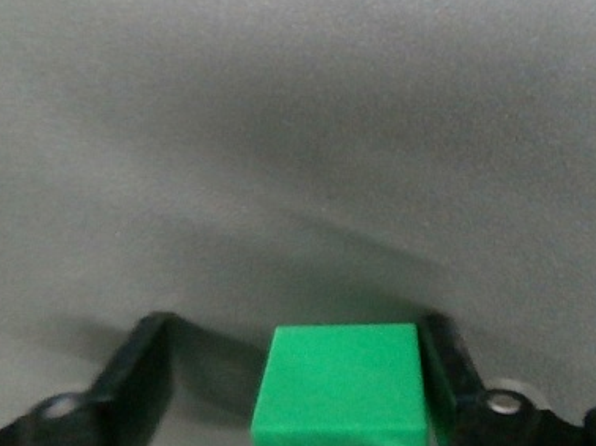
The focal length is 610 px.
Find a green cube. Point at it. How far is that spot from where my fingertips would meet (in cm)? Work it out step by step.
Where the fingertips would meet: at (296, 370), depth ~ 16.4 cm
Green cube: at (341, 408), depth ~ 12.1 cm
Forward = object depth - fingertip depth = 12.1 - 16.4 = -4.3 cm
Right of the fingertips ~ 1.2 cm
Down from the fingertips ~ -0.9 cm
Straight-line distance = sqrt(forward**2 + right**2 + down**2) = sqrt((-4.3)**2 + 1.2**2 + (-0.9)**2) = 4.6 cm
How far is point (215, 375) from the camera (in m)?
0.16
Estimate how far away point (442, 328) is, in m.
0.14
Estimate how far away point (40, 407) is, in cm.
11.2
